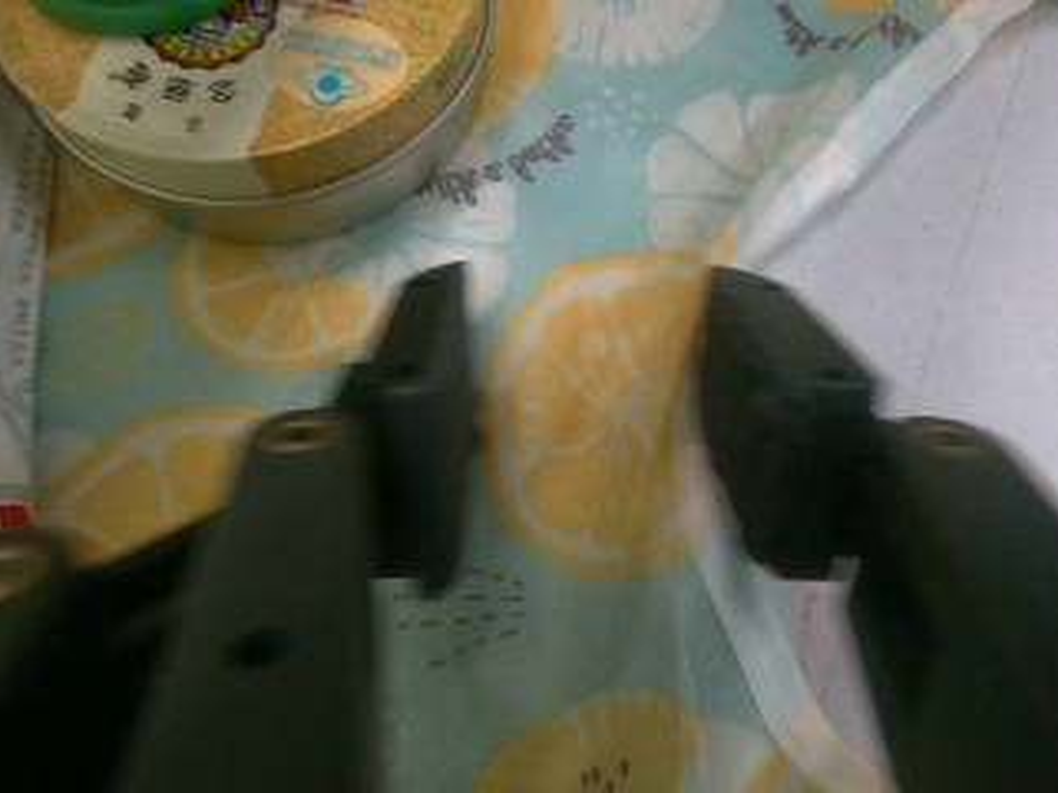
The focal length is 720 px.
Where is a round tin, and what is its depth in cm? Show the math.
Pixel: (279, 117)
Endpoints: (47, 120), (467, 120)
Span in the image = 467 − 47 = 420 px
True span ≈ 5.6 cm
Depth = focal length × true span ÷ span in the image = 720 × 5.6 ÷ 420 = 9.6 cm
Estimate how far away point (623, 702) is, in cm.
9.4
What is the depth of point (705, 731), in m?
0.093
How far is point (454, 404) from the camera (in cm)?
8.1
